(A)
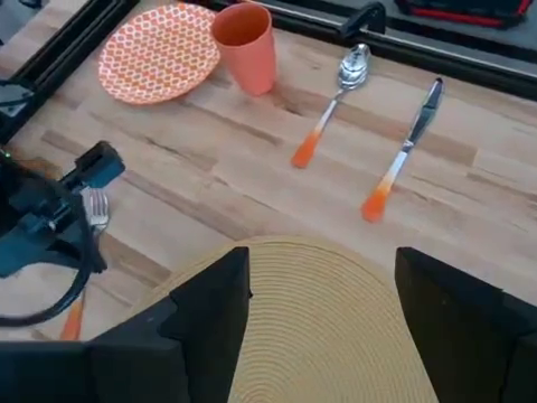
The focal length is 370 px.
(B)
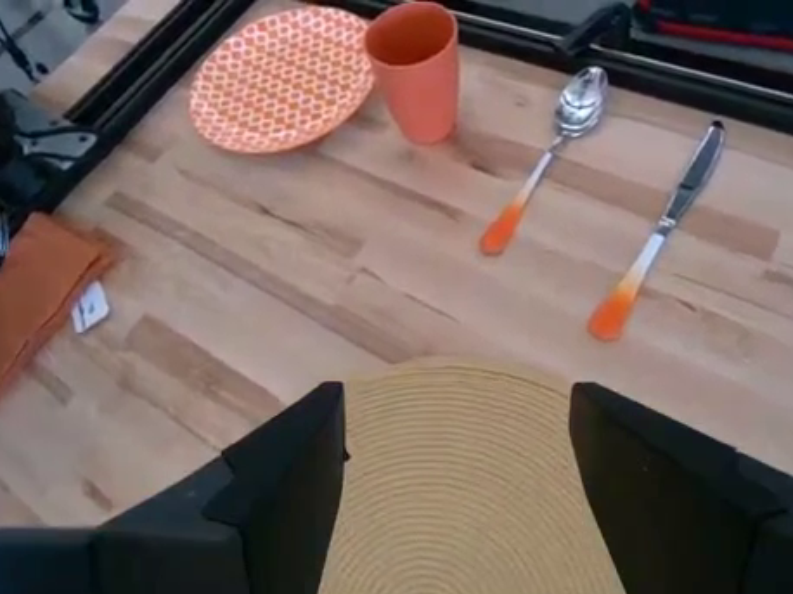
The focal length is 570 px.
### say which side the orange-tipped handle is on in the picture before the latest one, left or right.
left

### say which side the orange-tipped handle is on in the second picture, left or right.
right

